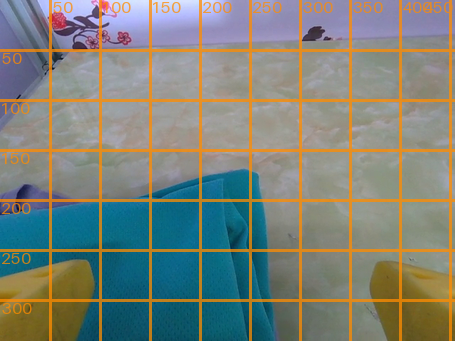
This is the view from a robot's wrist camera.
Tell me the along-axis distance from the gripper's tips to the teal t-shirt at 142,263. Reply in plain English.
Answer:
1.5 centimeters more.
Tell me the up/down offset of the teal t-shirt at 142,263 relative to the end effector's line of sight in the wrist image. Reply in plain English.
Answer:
A correction of 2.0 centimeters down.
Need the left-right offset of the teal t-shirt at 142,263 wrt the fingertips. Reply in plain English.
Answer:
Roughly 3.8 centimeters left for the teal t-shirt at 142,263.
